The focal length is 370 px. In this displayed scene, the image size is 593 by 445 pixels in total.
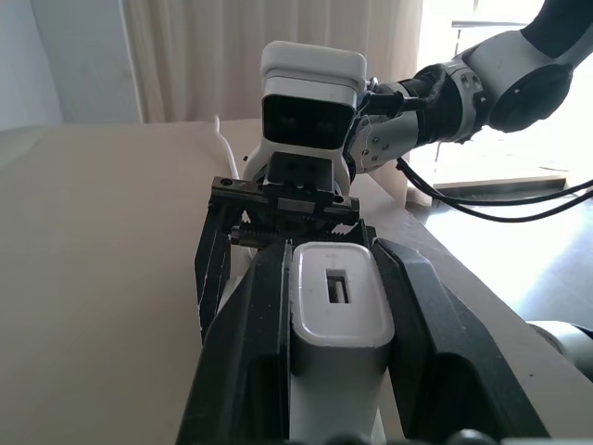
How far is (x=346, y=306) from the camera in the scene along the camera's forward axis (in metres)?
0.079

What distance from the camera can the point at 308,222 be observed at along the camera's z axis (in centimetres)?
19.7

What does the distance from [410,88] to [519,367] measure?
207 mm

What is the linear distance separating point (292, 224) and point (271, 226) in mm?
11

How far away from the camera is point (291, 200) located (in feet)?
0.613

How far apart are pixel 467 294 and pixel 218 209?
0.154 metres

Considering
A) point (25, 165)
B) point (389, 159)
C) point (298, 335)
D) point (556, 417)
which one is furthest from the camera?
point (25, 165)

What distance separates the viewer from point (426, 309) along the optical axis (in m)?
0.067

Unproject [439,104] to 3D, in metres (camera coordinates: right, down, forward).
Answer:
(0.112, -0.093, 0.286)

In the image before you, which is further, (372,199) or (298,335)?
(372,199)

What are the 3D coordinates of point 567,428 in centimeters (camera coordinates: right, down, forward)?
(10.8, 8.2, 14.4)

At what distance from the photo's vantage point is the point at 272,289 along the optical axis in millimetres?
75

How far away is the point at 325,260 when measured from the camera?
0.302 feet

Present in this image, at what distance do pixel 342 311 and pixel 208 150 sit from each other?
16.45 inches

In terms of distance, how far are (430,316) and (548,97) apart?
29.0 centimetres

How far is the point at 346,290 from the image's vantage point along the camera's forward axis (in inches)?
3.34

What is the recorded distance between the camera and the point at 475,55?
296 mm

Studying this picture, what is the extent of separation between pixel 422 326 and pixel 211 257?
121 millimetres

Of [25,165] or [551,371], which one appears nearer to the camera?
[551,371]

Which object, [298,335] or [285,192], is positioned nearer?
[298,335]

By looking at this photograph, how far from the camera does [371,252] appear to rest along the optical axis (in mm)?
97

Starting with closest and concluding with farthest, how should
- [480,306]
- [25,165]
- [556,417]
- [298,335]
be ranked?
[298,335] < [556,417] < [480,306] < [25,165]

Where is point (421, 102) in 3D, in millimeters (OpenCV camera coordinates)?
(94, -91, 276)
